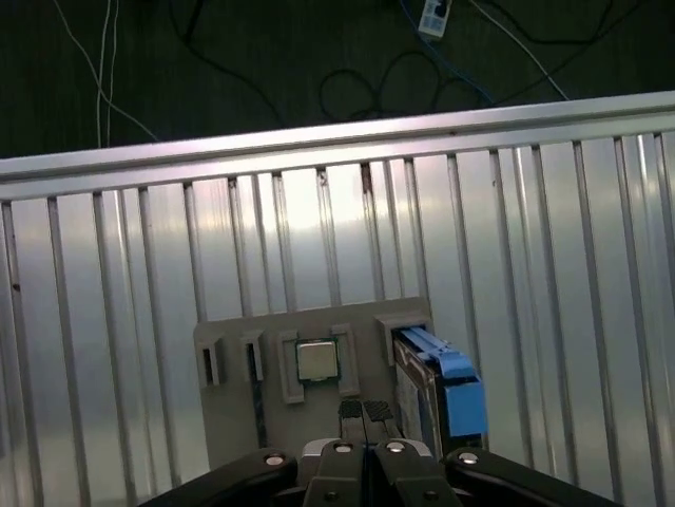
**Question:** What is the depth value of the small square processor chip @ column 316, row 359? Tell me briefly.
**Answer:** 35 centimetres.

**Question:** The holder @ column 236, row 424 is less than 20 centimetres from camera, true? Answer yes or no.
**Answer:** No.

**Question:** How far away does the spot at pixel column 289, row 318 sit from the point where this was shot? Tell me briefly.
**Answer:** The camera is 37 centimetres from the spot at pixel column 289, row 318.

